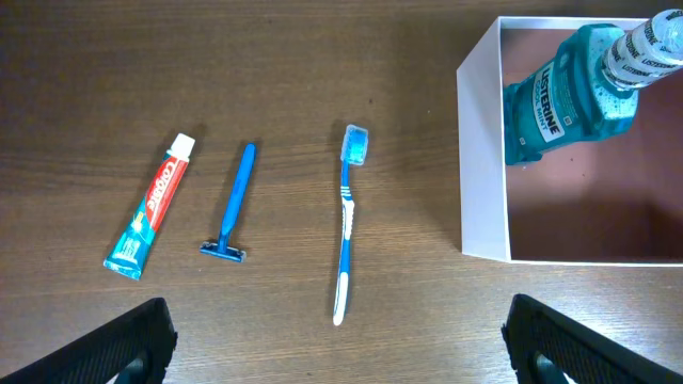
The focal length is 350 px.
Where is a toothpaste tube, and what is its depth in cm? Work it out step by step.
Pixel: (126, 260)
Edges: (120, 272), (179, 134)
Apparent span = sqrt((179 - 120)^2 + (272 - 134)^2) = 150 px
True span ≈ 14.0 cm
Distance = focal length * true span / apparent span = 350 * 14.0 / 150 = 32.7 cm
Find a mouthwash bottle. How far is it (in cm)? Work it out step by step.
Pixel: (572, 105)
Edges: (576, 31), (610, 136)
Apparent span = sqrt((610 - 576)^2 + (136 - 31)^2) = 110 px
True span ≈ 7.4 cm
Distance = focal length * true span / apparent span = 350 * 7.4 / 110 = 23.5 cm
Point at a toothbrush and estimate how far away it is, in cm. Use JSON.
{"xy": [354, 147], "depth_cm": 33.3}
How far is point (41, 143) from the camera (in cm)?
34.4
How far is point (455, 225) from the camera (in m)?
0.341
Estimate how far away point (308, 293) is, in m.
0.331
